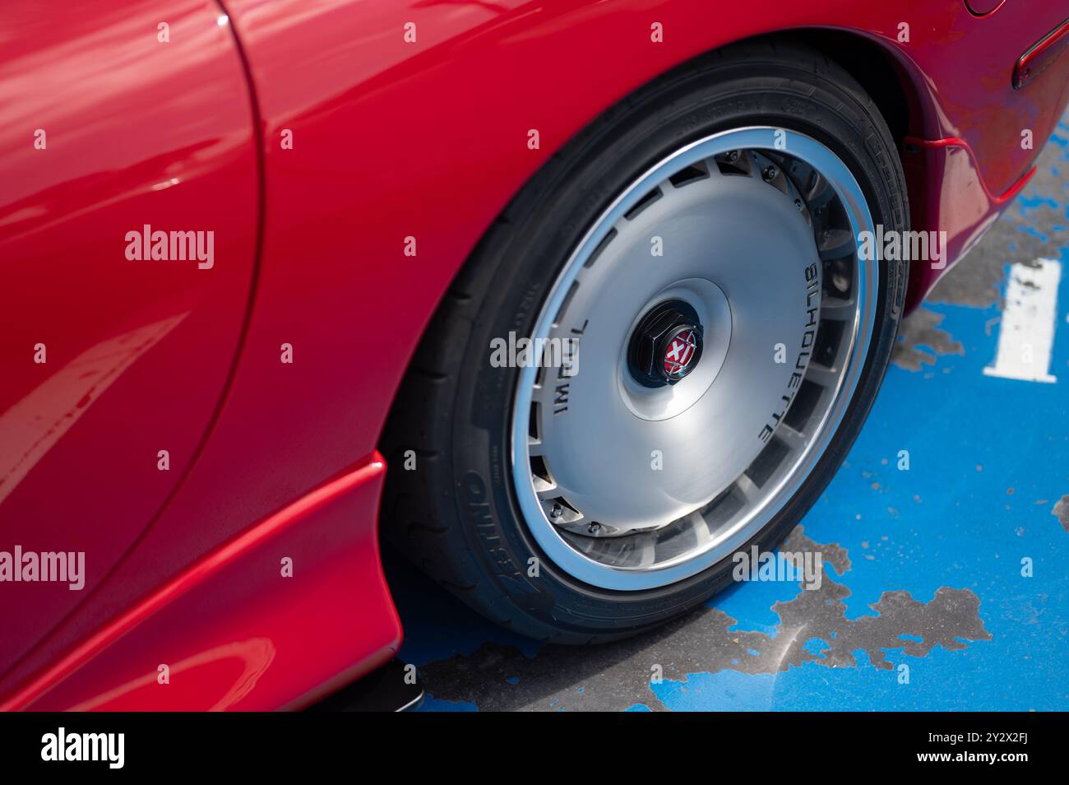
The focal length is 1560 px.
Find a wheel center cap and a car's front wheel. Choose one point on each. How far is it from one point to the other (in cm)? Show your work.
Wheel center cap: at (665, 345), depth ≈ 142.1 cm
Car's front wheel: at (656, 349), depth ≈ 141.7 cm
Gap in the image plane ≈ 0.9 cm
Depth gap = 142.1 - 141.7 = 0.4 cm
Straight-line distance = √(gap in the image plane² + depth gap²) = √(0.9² + 0.4²) = 1.0 cm
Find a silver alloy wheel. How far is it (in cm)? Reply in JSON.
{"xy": [737, 397], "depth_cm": 154.2}
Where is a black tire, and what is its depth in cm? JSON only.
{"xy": [514, 291], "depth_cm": 125.8}
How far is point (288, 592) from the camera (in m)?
1.287
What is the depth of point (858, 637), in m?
1.596
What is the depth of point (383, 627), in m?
1.355
